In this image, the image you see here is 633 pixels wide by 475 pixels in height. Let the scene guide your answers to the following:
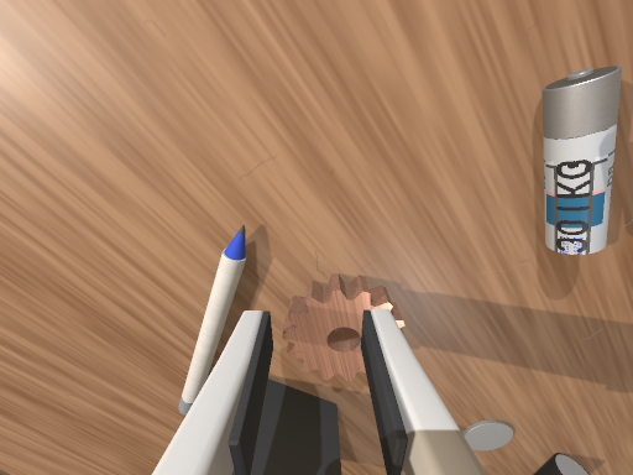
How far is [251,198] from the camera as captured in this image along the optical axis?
88 mm

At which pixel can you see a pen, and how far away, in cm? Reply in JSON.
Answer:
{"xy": [214, 318], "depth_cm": 9.9}

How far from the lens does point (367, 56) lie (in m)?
0.071

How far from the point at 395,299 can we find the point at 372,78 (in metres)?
0.078

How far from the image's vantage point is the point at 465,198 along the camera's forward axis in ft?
0.289

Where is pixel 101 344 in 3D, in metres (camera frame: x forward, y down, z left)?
(0.117, 0.047, 0.094)

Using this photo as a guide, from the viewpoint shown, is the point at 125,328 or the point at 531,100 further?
the point at 125,328

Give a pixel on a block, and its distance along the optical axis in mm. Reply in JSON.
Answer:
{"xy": [297, 434], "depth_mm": 112}

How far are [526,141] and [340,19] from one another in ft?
0.211

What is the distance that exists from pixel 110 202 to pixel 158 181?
0.76 inches

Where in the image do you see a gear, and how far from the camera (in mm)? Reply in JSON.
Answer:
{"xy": [329, 318], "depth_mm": 97}

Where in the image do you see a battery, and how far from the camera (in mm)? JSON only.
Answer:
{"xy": [579, 158], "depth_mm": 70}

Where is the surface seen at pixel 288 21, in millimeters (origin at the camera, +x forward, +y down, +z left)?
(68, -55, 7)

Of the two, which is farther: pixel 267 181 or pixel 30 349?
pixel 30 349

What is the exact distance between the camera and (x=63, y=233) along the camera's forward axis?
0.094 m

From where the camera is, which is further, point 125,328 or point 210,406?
point 125,328

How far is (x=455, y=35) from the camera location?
6.9cm

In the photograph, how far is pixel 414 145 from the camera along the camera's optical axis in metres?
0.081

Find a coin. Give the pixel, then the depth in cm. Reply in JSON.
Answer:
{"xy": [487, 434], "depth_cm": 14.1}

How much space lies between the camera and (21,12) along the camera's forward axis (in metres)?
0.068

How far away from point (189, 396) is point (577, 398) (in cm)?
18.7

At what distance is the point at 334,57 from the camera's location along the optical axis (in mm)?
71
